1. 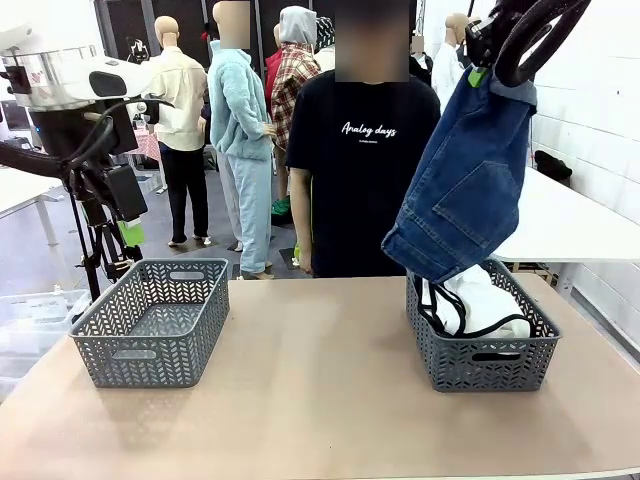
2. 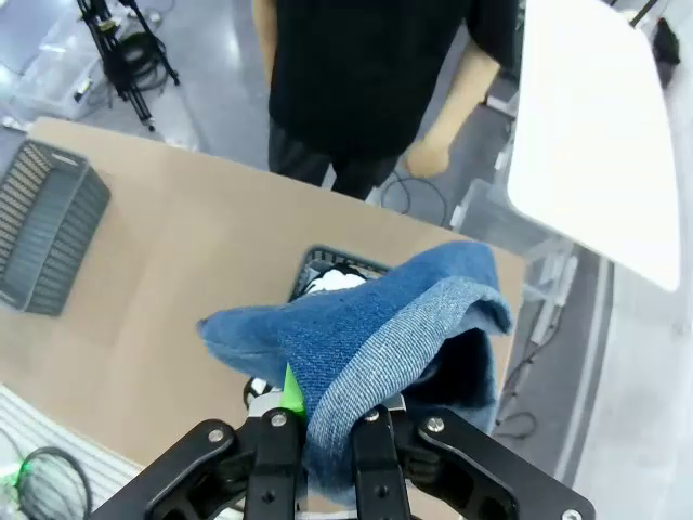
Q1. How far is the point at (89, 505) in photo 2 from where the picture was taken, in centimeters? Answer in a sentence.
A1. The depth of the point at (89, 505) in photo 2 is 64.5 centimeters.

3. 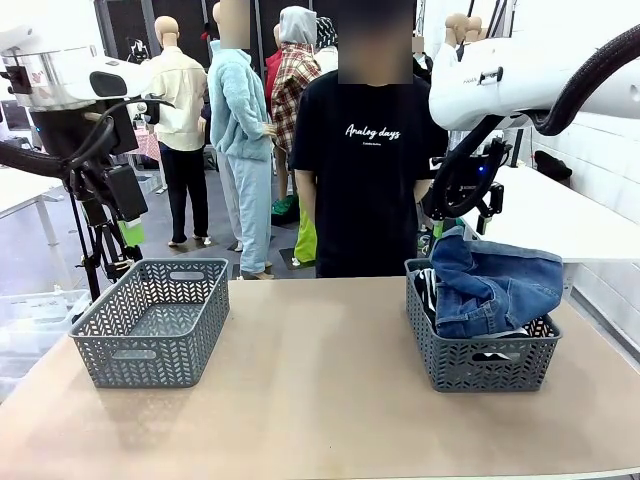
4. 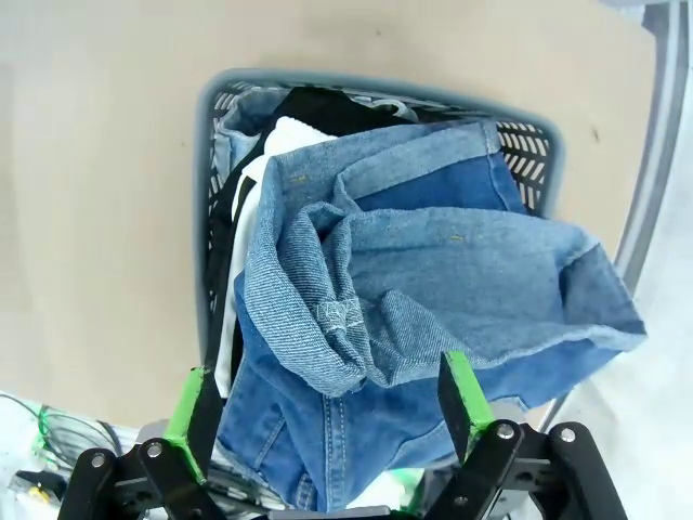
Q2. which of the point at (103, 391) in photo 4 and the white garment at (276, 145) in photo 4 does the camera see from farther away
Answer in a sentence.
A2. Between the point at (103, 391) in photo 4 and the white garment at (276, 145) in photo 4, the one lying at greater depth is the point at (103, 391) in photo 4.

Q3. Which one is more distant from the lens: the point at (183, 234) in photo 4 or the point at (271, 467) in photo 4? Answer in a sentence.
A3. Of the point at (183, 234) in photo 4 and the point at (271, 467) in photo 4, the one with the larger depth is the point at (183, 234) in photo 4.

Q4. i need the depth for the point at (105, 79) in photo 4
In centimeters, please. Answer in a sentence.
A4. The point at (105, 79) in photo 4 sits 29.2 centimeters from the camera.

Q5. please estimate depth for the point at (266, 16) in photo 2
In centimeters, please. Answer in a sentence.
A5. Along the camera's viewing axis, the point at (266, 16) in photo 2 is 65.6 centimeters out.

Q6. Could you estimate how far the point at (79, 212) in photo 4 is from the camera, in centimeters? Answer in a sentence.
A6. The picture puts the point at (79, 212) in photo 4 at a depth of 34.5 centimeters.

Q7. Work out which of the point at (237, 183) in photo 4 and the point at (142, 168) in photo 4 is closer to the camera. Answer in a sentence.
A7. Checking the point at (237, 183) in photo 4 against the point at (142, 168) in photo 4, the one with less depth is the point at (237, 183) in photo 4.

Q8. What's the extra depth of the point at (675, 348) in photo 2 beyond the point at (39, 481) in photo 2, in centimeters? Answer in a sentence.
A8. The point at (675, 348) in photo 2 is more remote from the camera than the point at (39, 481) in photo 2 by 50.5 centimeters.

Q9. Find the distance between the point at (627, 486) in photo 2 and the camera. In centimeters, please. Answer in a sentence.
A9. The point at (627, 486) in photo 2 lies at roughly 108.8 centimeters from the camera.

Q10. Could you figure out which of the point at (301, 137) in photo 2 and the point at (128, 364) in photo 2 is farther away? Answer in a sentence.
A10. As for the point at (301, 137) in photo 2 and the point at (128, 364) in photo 2, the farther away is the point at (301, 137) in photo 2.

